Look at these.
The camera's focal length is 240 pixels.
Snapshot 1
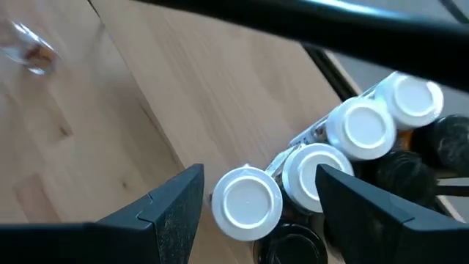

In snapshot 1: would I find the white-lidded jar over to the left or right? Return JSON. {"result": "right"}
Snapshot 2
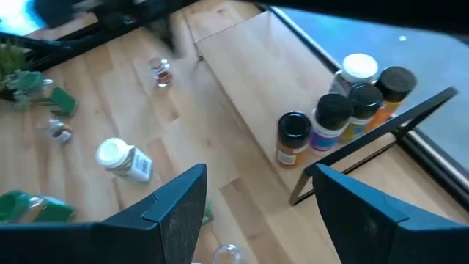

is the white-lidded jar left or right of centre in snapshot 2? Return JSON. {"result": "left"}
